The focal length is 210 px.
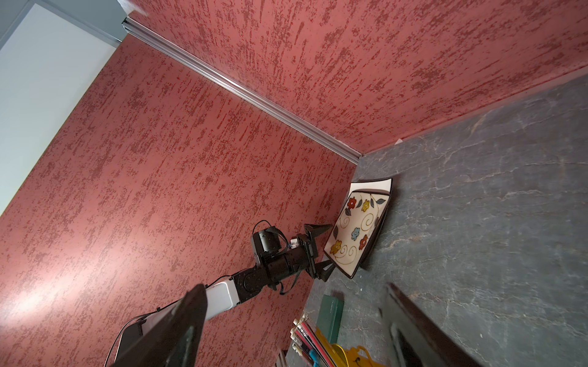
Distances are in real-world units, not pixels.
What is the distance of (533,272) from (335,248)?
0.417 meters

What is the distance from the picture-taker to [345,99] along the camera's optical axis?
1.903ft

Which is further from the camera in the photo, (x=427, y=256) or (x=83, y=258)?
(x=83, y=258)

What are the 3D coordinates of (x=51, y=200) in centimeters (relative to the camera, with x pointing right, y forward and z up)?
(-71.2, 61.4, -6.2)

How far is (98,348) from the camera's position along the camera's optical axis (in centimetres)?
60.6

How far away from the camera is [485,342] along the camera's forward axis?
0.828 ft

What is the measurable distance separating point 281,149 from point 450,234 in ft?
1.885

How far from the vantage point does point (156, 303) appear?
650 millimetres

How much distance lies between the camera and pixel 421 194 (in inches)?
17.47

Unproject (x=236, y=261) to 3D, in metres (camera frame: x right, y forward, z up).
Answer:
(-0.186, 0.717, -0.269)

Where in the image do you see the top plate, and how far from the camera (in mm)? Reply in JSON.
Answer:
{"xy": [353, 235], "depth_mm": 573}

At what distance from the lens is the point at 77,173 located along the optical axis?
2.084 ft

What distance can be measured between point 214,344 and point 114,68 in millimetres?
918

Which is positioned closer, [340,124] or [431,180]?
[431,180]

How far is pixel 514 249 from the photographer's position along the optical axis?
26.5cm

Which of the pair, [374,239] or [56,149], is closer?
[374,239]

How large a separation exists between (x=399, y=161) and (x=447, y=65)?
0.806 feet

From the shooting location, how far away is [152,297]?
64.9cm
